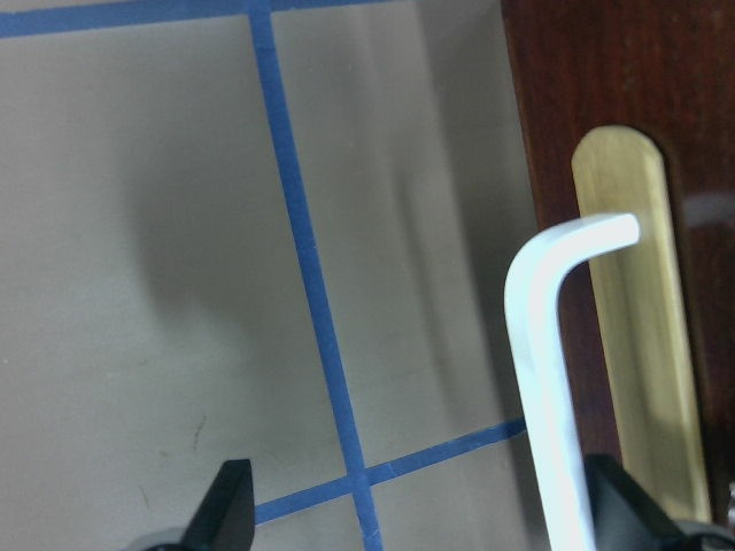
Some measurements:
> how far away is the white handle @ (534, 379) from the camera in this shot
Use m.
Roughly 0.145 meters.
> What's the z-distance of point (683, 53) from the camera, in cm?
Estimated at 13.0 centimeters.
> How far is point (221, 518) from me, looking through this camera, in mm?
I'd estimate 116 millimeters.
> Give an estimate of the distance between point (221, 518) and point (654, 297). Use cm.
Just about 12.3 centimeters.
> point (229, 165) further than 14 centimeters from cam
yep
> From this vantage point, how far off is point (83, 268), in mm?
Point (83, 268) sits about 234 millimeters away.
